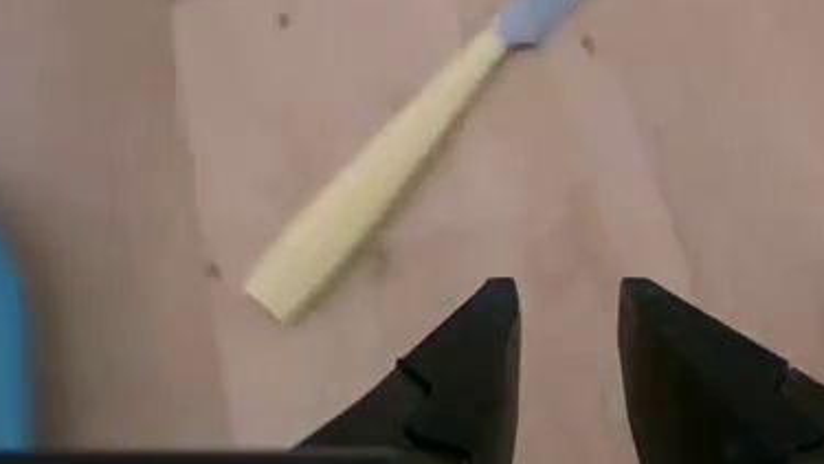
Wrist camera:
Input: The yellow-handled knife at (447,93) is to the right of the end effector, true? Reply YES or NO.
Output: NO
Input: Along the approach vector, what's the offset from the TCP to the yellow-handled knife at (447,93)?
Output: Roughly 126 millimeters
